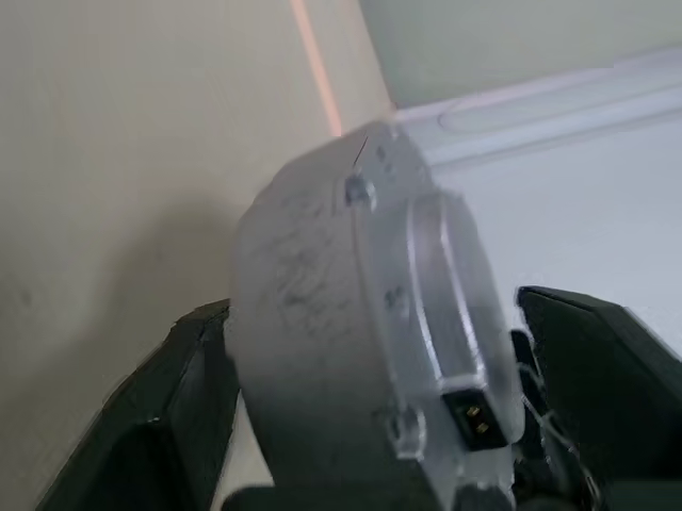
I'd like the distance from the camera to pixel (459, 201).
Roughly 9.8 centimetres.

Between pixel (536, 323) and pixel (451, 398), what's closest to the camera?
That would be pixel (451, 398).

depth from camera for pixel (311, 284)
The camera is 6.6 centimetres from pixel (311, 284).

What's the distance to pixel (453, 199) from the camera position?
8.9 centimetres from the camera.

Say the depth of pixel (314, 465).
Maybe 6.7 centimetres.

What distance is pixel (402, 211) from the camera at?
About 7.5 centimetres.

